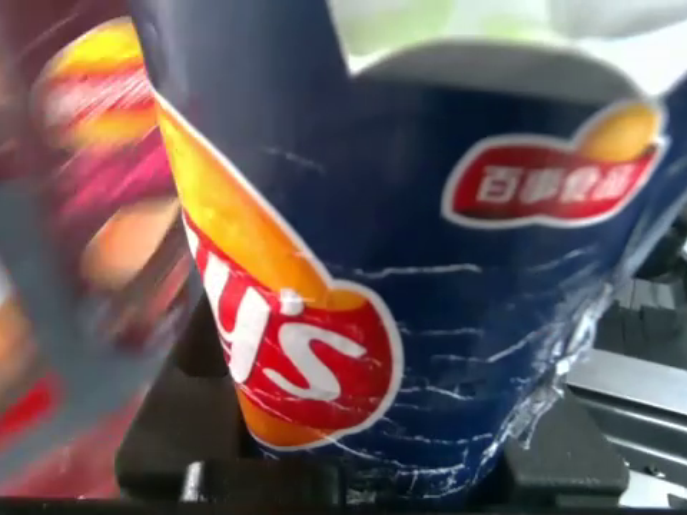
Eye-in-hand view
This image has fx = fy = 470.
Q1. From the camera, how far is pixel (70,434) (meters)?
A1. about 0.230 m

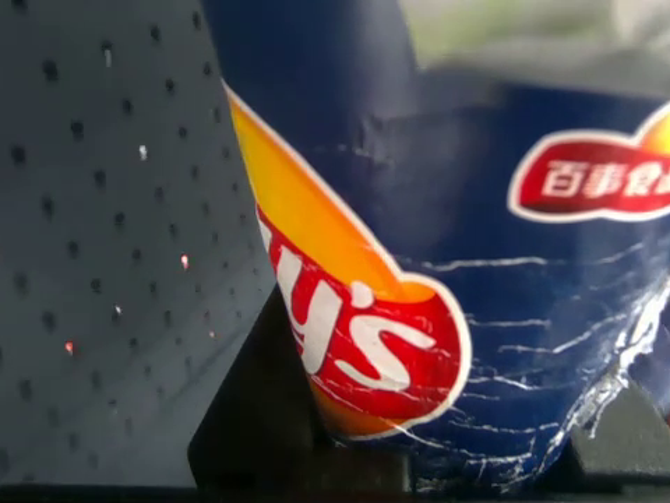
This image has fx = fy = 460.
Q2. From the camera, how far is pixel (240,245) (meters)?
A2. about 0.313 m

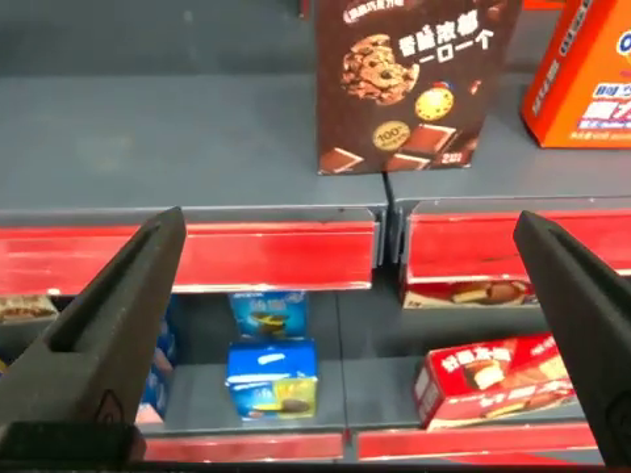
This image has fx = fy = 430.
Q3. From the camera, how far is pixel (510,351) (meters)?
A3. about 0.482 m

